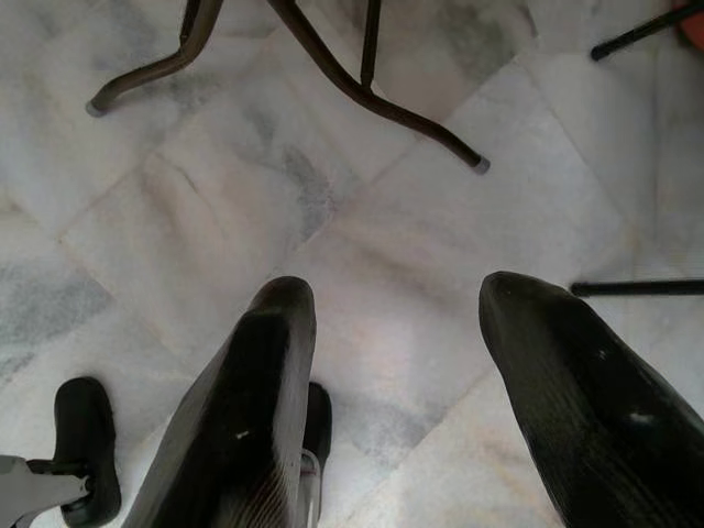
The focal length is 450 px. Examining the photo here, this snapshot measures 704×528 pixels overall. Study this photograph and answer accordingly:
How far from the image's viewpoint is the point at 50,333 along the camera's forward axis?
2.164 feet

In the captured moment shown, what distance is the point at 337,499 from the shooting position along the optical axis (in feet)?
2.049

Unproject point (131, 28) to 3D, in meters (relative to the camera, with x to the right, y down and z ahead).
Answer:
(-0.375, -0.395, 0.766)

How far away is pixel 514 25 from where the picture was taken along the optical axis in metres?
0.787

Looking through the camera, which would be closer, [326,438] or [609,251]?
[326,438]

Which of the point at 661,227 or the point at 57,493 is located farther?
the point at 661,227

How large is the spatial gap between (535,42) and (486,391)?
607mm

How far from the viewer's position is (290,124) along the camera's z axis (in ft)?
2.399

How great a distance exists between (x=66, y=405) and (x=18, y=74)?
552 millimetres

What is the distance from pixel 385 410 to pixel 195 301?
326 millimetres

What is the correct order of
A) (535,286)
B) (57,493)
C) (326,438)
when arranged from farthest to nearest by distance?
(326,438), (57,493), (535,286)

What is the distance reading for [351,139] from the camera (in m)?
0.728

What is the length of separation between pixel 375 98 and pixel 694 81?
2.208 feet

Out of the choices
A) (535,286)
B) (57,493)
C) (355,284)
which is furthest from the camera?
(355,284)

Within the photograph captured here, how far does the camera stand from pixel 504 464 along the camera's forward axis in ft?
2.091

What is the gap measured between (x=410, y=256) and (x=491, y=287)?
598mm

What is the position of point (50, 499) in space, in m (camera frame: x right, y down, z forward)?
(-0.325, 0.264, 0.485)

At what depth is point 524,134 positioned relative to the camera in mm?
743

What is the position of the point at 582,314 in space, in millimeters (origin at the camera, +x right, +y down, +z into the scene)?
(38, 9, 72)

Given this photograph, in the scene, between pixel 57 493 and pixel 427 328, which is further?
pixel 427 328

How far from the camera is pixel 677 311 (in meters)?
0.696

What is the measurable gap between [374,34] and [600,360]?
2.102 ft

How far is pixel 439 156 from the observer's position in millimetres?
725
